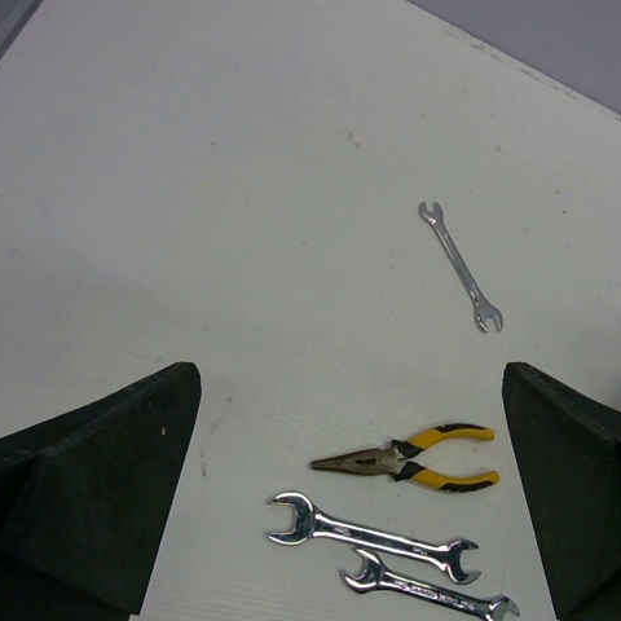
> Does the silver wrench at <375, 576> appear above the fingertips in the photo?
No.
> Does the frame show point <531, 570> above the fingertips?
No.
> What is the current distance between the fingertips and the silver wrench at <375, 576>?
11.7 in.
